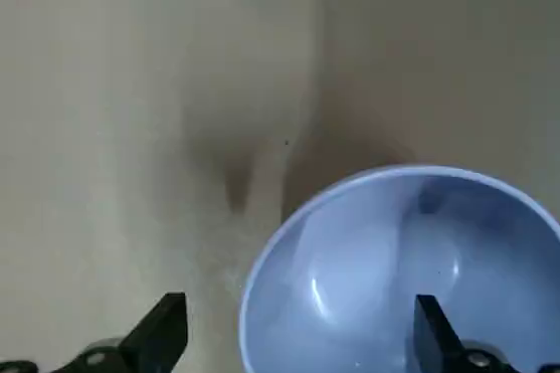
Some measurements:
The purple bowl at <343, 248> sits 4 centimeters from the gripper's fingertips.
